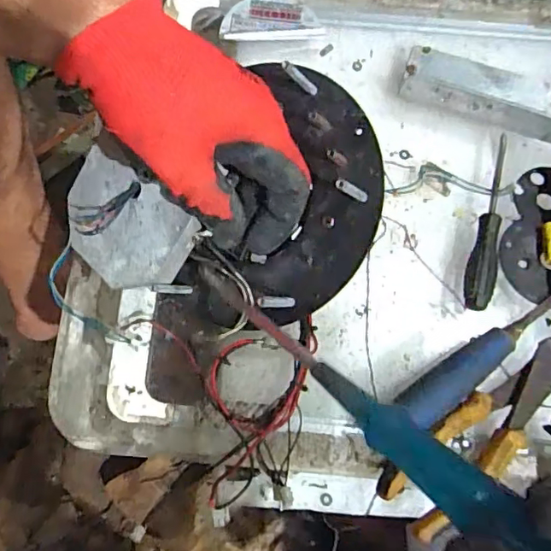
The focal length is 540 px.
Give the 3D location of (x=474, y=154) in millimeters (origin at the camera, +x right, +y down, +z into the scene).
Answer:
(156, -96, 438)

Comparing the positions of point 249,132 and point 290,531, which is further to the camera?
point 290,531

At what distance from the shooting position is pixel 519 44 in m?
0.47

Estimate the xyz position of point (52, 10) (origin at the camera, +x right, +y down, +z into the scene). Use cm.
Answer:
(-10.0, -11.8, 22.9)

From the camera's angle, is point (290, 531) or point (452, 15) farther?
point (290, 531)

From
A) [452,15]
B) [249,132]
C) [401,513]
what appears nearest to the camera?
[249,132]

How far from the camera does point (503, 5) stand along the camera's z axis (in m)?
0.48

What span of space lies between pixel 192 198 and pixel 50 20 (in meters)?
0.10

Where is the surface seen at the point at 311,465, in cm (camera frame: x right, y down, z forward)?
(2.3, 12.5, 36.1)

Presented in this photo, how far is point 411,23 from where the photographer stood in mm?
472

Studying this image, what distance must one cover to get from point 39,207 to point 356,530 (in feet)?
1.60

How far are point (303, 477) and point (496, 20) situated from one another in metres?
0.41

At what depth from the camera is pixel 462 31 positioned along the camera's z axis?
47.4cm

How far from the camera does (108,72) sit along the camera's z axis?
0.24 meters

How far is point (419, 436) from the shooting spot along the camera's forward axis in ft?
0.73

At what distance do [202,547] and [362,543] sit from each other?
0.18 metres

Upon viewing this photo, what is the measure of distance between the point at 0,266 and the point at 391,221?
0.39 m

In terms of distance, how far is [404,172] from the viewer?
1.380ft

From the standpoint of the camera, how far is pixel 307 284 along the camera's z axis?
1.097 ft

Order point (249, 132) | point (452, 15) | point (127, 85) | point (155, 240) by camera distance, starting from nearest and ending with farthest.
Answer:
point (127, 85)
point (249, 132)
point (155, 240)
point (452, 15)

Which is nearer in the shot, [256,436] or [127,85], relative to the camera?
[127,85]

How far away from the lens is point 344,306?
394 mm

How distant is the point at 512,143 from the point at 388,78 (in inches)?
4.39
